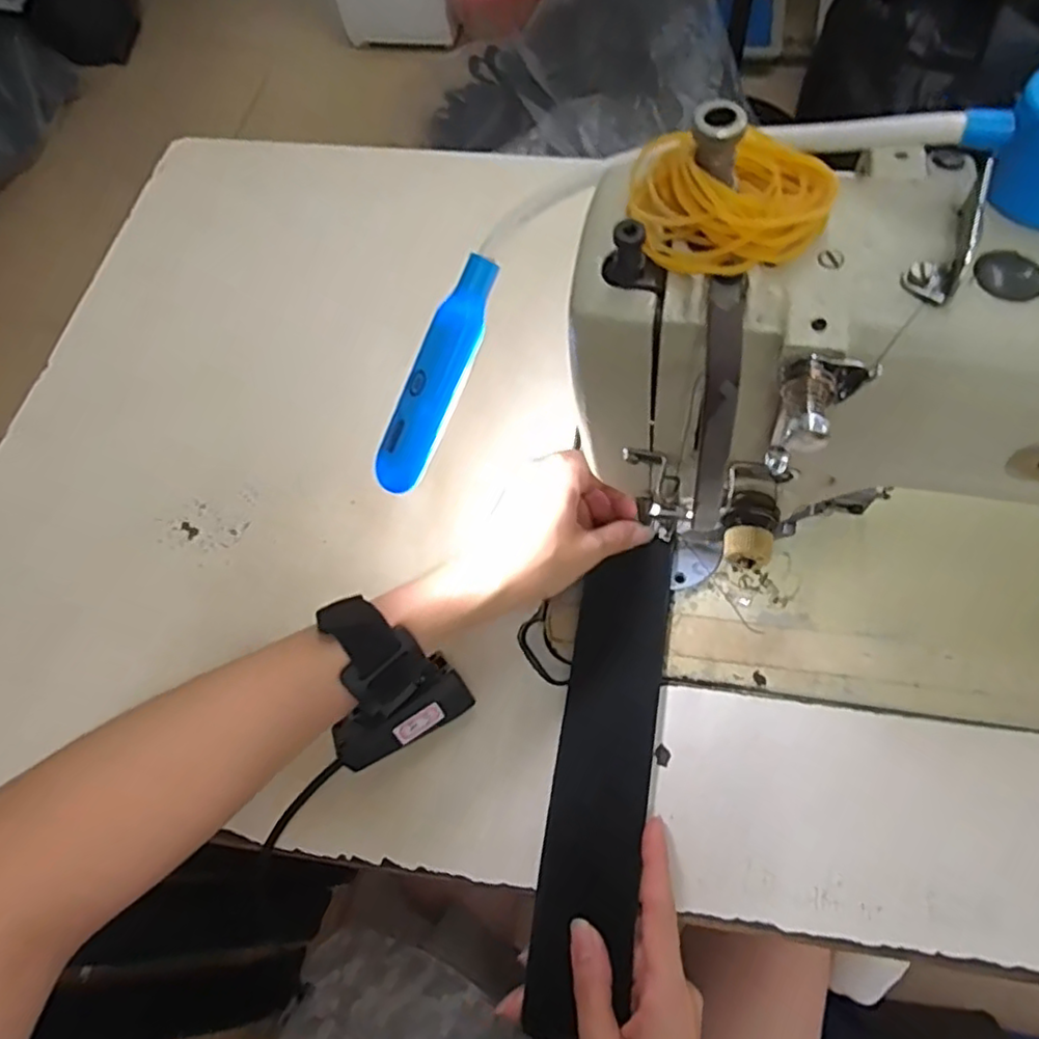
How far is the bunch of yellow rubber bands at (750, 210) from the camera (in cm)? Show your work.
Edge pixels: (627, 202), (834, 202)
Physical span ≈ 6.3 cm
Span in the image = 834 − 627 = 207 px
Focal length ≈ 680 px
Distance from the camera = focal length × physical span ÷ span in the image = 680 × 6.3 ÷ 207 = 20.7 cm
